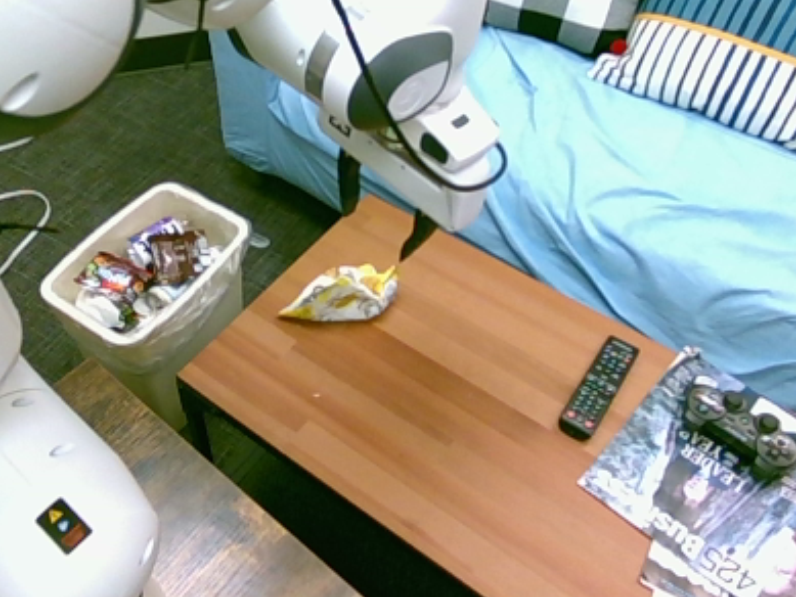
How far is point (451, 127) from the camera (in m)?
0.718
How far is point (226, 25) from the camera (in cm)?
45.7
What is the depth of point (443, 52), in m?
0.631
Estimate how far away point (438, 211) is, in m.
0.777
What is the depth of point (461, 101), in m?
0.737
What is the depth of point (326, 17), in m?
0.622
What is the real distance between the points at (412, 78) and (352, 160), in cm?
24.2
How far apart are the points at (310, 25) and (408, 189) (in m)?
0.230
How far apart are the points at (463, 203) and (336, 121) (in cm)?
17.1
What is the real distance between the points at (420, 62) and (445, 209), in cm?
19.5
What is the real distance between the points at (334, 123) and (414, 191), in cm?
11.7
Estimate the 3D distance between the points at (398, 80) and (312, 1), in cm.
9.7
